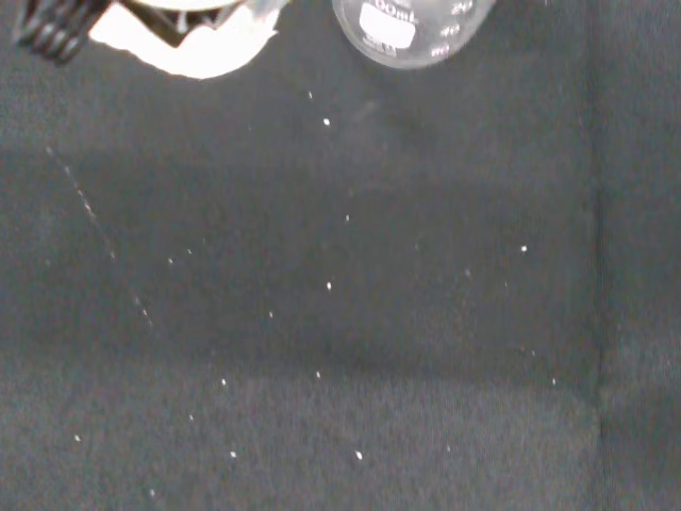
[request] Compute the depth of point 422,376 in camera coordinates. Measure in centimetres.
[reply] Approx. 19.4cm.
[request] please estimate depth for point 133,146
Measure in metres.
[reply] Approx. 0.195m.
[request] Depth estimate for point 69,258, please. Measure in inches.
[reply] Approx. 7.4in.
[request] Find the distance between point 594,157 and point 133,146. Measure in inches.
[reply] Approx. 5.7in.
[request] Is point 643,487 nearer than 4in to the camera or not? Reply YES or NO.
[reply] NO.
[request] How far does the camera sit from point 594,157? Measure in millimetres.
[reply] Approx. 211mm.
